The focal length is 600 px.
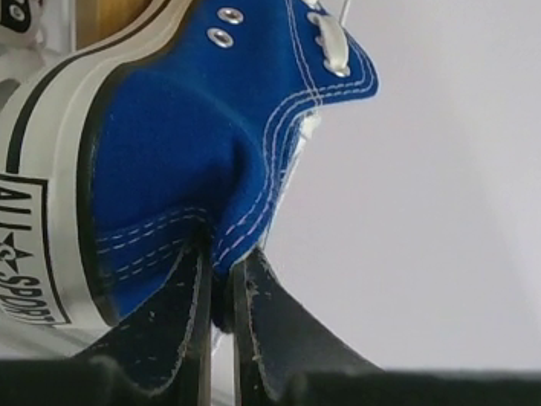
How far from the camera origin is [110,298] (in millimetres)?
141

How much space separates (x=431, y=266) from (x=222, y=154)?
398 millimetres

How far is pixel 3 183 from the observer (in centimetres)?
13.4

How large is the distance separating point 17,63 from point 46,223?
0.17 metres

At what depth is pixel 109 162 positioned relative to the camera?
0.449ft

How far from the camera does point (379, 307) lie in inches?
21.05

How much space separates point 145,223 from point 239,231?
0.02 meters

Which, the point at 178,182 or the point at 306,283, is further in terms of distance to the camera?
the point at 306,283

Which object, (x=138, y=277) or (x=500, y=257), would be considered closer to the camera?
(x=138, y=277)

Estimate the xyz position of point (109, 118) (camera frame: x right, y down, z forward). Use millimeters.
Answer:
(-38, -20, 140)

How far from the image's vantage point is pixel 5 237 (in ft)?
0.45

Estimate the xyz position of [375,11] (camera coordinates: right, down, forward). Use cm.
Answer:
(7.5, -13.8, 42.6)

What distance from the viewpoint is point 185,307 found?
3.83 inches

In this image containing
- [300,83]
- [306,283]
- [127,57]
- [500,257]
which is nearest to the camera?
[127,57]

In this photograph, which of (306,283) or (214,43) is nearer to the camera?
(214,43)

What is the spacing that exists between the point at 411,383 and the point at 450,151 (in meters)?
0.45

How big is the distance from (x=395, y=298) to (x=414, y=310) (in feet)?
0.07

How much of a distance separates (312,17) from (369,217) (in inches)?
12.36

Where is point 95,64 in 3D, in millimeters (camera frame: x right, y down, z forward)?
(-46, -36, 153)

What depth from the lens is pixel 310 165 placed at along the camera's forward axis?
491 millimetres

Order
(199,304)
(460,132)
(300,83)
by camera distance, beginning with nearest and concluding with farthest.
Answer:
(199,304), (300,83), (460,132)

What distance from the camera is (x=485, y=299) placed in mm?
509

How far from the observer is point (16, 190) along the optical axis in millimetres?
134
